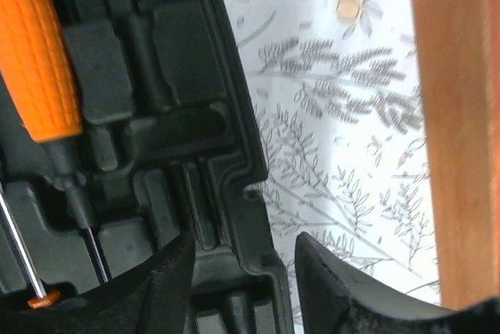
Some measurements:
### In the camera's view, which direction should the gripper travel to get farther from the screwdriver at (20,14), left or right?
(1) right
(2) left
1

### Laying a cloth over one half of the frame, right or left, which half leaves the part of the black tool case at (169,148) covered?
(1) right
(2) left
2

